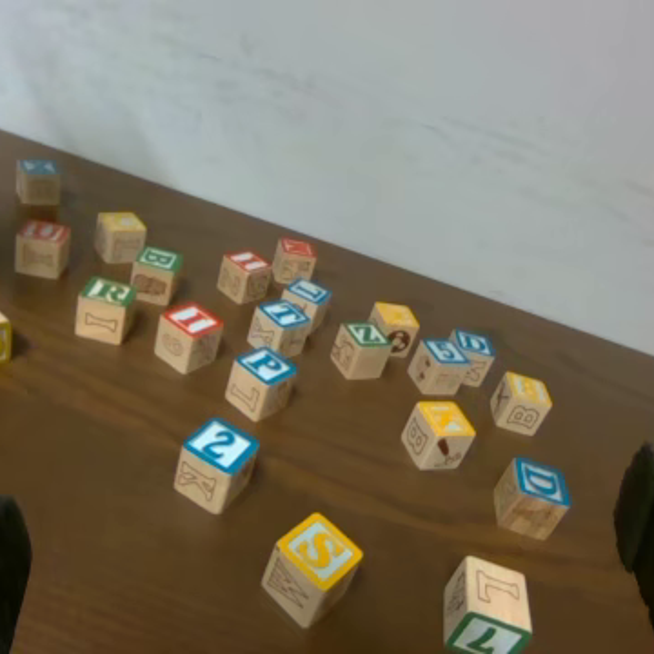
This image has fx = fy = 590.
Operator: Does the cube located at 218,453 lie left or right of the jaws?
Robot: left
Operator: If I'm looking through this camera, how far away is the cube located at 218,453?
Robot: 288 mm
Operator: I need the distance from the fingertips to the butterfly block located at 436,433.
Robot: 271 mm
